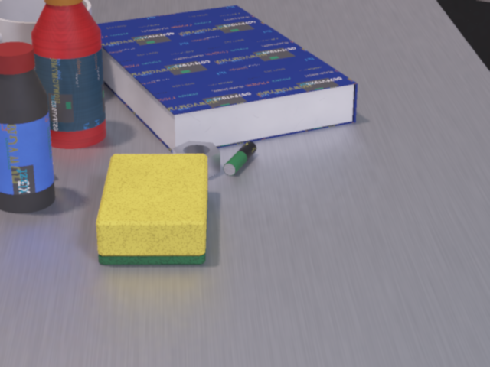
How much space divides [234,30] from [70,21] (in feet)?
0.75

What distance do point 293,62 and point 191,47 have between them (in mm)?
99

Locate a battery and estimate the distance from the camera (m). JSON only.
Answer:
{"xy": [240, 158], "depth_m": 0.854}

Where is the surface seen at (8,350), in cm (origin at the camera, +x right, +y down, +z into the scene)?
(-13.5, 9.5, 64.1)

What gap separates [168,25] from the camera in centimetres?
106.1

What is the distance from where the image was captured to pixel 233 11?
3.617 feet

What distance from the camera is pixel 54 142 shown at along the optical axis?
0.89 m

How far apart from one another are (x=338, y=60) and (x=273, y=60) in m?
0.12

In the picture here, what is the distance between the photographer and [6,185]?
784 mm

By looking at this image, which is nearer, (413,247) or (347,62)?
(413,247)

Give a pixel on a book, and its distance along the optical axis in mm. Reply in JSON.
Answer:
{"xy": [220, 78], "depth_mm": 935}

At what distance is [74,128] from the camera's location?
0.89 m

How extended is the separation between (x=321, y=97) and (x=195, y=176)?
0.19 metres

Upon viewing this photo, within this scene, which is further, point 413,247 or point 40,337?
point 413,247

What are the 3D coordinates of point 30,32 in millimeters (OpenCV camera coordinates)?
(-178, -125, 930)

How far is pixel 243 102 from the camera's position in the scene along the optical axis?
88.8cm

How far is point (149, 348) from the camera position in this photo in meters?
0.64

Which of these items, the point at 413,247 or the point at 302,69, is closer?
the point at 413,247

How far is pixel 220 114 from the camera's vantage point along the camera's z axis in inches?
34.85
